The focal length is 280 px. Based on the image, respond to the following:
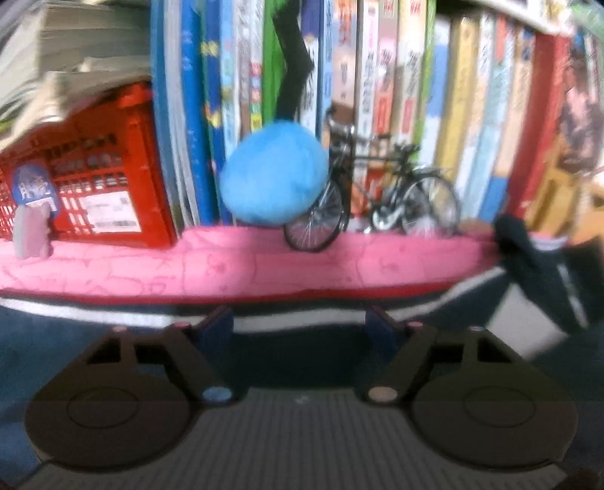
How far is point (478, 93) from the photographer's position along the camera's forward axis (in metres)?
0.203

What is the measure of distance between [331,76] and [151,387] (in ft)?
0.762

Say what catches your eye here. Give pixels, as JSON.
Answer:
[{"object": "pink quilted bedspread", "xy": [264, 264]}]

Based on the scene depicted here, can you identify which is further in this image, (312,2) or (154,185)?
(154,185)

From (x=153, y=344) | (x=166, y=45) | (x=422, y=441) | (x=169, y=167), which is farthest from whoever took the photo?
(x=169, y=167)

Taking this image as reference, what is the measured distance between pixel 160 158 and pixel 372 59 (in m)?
0.194

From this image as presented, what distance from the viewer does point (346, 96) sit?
0.688 ft

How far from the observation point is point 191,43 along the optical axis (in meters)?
0.157

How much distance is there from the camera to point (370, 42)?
18.3 centimetres

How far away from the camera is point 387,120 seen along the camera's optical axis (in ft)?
0.729

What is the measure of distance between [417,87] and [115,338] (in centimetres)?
27.7

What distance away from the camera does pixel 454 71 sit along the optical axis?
19.9cm

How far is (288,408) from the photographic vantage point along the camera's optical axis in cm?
5.6

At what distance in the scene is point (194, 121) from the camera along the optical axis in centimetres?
19.4

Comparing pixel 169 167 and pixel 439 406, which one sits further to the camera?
pixel 169 167

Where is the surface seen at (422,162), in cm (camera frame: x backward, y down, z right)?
(-23.3, -7.4, 11.1)

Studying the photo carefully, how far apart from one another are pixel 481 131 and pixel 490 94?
0.134 feet

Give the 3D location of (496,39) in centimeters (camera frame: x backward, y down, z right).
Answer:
(-16.1, -19.2, 18.3)
